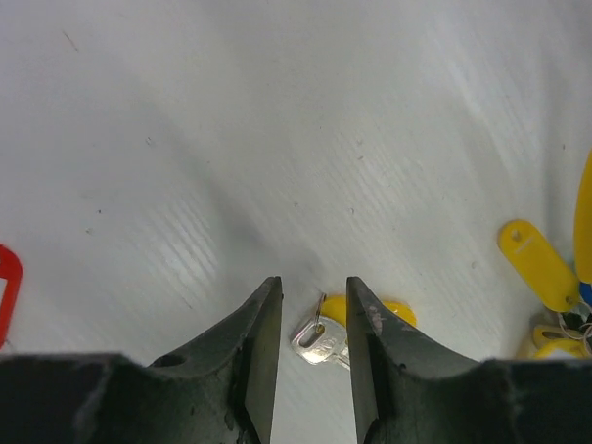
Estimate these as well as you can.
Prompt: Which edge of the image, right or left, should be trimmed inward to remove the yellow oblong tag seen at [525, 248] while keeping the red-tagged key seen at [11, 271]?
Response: right

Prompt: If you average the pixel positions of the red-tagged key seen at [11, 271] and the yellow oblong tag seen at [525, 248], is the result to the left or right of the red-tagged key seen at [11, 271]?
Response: right

